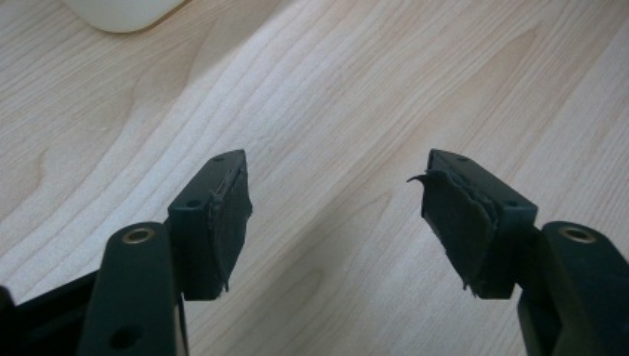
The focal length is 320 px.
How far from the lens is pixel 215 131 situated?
0.159m

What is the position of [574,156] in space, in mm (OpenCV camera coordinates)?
(137, -11, 168)

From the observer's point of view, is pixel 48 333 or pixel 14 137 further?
pixel 14 137

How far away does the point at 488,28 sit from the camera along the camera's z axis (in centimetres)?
19.1

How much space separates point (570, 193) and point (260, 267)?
0.158 m

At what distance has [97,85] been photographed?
0.162 m

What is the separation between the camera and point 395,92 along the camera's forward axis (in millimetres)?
173

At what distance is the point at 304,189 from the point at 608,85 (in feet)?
0.611

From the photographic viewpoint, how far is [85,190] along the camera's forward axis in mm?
146

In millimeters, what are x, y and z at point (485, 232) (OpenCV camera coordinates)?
(41, 13, 77)

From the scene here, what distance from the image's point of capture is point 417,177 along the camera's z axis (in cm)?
15.0

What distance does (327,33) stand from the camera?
0.597ft

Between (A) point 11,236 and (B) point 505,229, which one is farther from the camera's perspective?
(A) point 11,236

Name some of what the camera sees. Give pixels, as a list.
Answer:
- box (122, 12)

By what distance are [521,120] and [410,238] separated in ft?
0.304

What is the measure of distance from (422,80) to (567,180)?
9.0 cm

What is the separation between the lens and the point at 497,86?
0.178 meters

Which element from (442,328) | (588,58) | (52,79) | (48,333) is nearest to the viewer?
(48,333)
